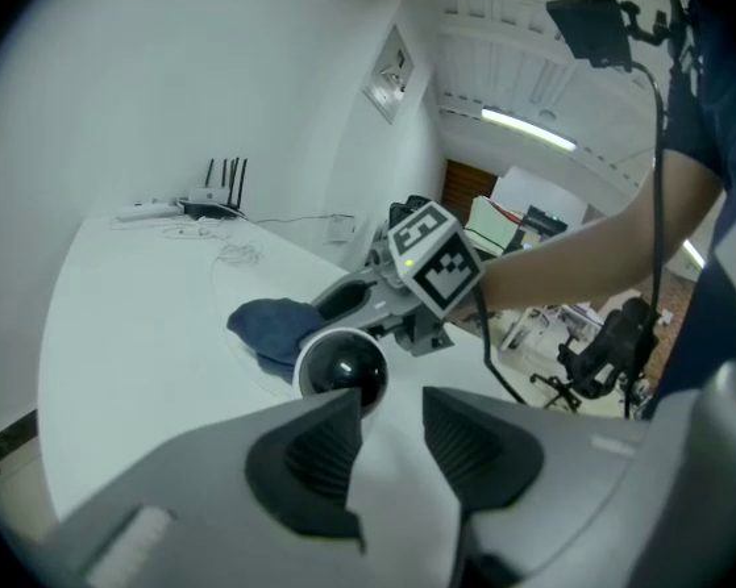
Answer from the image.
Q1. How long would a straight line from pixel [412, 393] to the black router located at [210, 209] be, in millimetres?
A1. Pixel [412, 393] and the black router located at [210, 209] are 795 millimetres apart.

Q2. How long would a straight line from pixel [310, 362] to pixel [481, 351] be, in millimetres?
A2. Pixel [310, 362] and pixel [481, 351] are 359 millimetres apart.

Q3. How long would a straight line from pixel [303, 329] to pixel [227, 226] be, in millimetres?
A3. Pixel [303, 329] and pixel [227, 226] are 593 millimetres apart.

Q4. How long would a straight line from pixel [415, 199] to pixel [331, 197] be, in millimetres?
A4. Pixel [415, 199] and pixel [331, 197] are 791 millimetres apart.

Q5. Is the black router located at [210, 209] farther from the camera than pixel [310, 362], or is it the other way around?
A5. Given the black router located at [210, 209] and pixel [310, 362], the farther one from the lens is the black router located at [210, 209].

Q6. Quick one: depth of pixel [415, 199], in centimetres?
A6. The depth of pixel [415, 199] is 156.4 centimetres.

